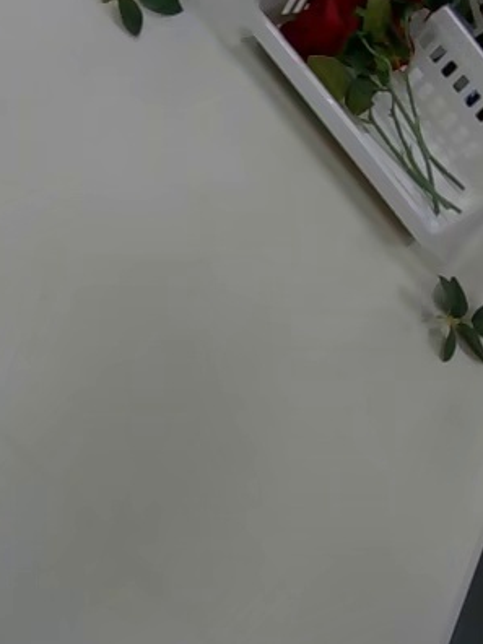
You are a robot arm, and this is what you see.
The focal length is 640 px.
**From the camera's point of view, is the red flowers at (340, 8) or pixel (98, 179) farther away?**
the red flowers at (340, 8)

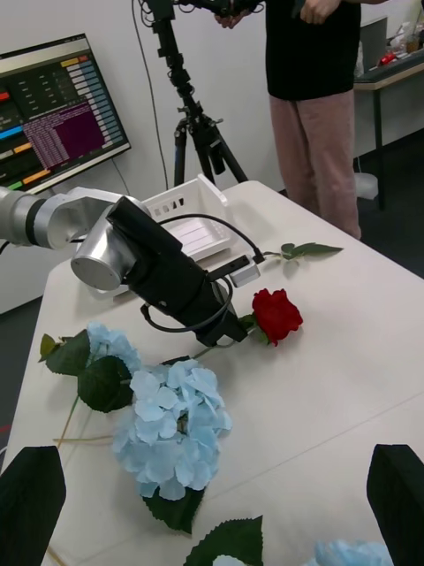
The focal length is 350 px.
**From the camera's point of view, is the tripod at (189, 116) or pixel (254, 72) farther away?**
pixel (254, 72)

